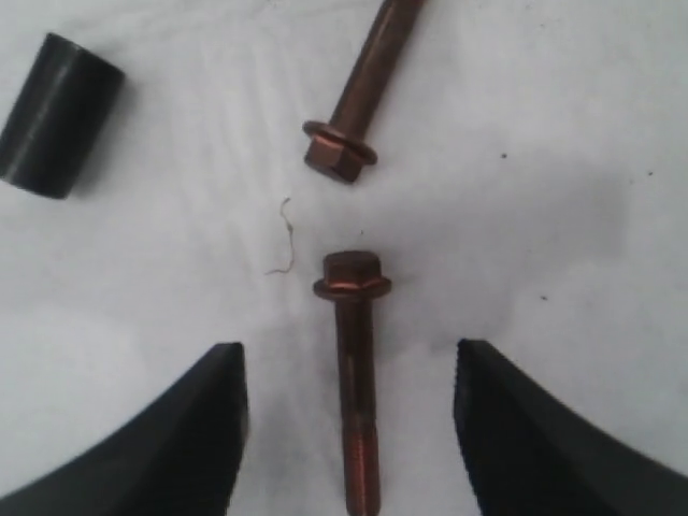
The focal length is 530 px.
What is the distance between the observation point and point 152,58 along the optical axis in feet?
0.449

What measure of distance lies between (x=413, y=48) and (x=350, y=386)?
9.3 cm

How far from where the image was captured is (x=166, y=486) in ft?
0.230

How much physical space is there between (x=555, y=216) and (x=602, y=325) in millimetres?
36

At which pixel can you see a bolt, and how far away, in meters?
(356,398), 0.144 meters

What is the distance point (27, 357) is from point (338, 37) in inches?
4.66

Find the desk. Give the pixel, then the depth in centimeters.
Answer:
(560, 161), 15.2 centimeters

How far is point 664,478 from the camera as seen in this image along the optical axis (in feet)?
0.218

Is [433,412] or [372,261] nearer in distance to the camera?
[372,261]

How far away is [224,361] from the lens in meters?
0.103

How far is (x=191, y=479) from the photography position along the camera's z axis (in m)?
0.082

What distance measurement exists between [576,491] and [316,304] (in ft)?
0.305

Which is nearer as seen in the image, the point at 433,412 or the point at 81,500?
the point at 81,500

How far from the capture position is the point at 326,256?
0.145 m

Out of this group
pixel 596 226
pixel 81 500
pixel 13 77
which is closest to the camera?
pixel 81 500

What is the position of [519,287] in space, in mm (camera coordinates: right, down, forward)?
(51, 15, 155)

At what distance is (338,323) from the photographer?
0.143 meters

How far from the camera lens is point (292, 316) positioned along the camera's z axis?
0.488ft

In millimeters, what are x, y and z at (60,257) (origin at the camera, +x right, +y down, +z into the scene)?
(-74, 6, 140)
